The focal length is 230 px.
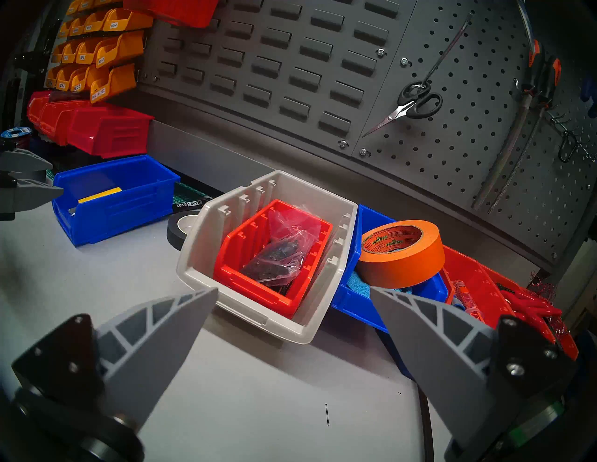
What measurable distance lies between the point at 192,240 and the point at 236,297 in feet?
0.228

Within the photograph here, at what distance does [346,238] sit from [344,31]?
326 mm

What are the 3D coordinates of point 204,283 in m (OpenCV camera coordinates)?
(-0.088, 0.053, 0.217)

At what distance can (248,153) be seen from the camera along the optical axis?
0.441 m

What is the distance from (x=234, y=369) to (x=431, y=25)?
53.9cm

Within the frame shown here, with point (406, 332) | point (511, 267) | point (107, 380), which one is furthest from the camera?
point (511, 267)

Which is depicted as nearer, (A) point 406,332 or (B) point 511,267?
(A) point 406,332

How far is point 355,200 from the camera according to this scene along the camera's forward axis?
1.349 feet

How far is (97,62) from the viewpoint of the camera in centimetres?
35.9

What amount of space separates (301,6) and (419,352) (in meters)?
0.470

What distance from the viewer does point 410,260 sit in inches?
9.14

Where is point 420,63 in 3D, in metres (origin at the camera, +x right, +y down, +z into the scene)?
(0.190, -0.252, 0.297)

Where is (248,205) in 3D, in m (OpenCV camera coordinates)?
(-0.058, -0.031, 0.285)

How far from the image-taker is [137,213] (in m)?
0.351

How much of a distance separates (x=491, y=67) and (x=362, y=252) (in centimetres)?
35.4

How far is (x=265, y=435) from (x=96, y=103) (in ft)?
2.214

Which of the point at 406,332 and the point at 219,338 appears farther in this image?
the point at 219,338

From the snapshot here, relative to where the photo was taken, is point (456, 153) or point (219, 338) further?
point (456, 153)

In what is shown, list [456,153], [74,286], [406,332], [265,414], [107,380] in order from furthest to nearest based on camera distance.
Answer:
1. [456,153]
2. [74,286]
3. [265,414]
4. [406,332]
5. [107,380]

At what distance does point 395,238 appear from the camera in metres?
0.317

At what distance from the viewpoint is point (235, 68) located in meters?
0.375

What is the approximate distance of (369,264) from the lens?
254 millimetres

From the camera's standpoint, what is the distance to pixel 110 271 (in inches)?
10.80
